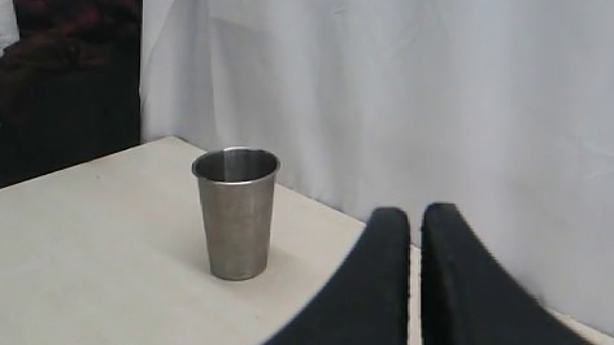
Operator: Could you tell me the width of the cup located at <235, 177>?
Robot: 7.0 cm.
